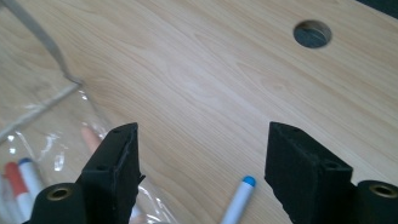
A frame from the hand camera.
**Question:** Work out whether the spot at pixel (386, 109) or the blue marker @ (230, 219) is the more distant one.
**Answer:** spot at pixel (386, 109)

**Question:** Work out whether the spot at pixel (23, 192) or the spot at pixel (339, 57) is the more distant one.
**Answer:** spot at pixel (339, 57)

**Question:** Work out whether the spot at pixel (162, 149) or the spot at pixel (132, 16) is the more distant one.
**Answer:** spot at pixel (132, 16)

